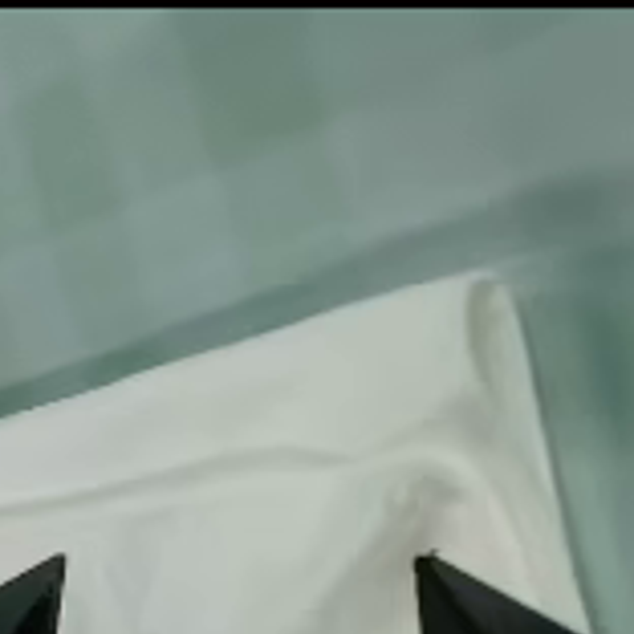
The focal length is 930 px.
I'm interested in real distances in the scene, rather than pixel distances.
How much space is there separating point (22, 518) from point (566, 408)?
9.31 inches

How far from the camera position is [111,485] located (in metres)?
0.304

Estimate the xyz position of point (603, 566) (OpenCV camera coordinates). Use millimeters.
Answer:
(59, 52, 196)

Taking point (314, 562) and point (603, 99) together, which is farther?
point (314, 562)

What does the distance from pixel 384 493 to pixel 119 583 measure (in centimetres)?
13.3

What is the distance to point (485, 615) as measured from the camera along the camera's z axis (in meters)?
0.161

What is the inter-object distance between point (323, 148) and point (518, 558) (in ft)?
0.329

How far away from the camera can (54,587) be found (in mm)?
175

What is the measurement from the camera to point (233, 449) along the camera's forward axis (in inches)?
10.20

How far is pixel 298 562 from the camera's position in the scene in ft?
0.830

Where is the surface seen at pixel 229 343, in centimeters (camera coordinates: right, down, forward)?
(-2.4, 0.7, 25.0)

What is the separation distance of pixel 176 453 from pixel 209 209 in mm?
79

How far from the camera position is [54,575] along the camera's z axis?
0.176 metres

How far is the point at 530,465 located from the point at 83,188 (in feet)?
0.494

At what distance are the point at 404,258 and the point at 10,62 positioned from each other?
0.472ft

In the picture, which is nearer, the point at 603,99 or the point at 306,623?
the point at 603,99

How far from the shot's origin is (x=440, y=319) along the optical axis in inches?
8.05

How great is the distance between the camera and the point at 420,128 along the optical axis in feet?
0.640

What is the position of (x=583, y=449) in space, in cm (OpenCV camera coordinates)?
(5.3, 2.7, 19.2)

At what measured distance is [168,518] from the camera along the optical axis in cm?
28.9

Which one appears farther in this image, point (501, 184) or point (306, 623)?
point (306, 623)
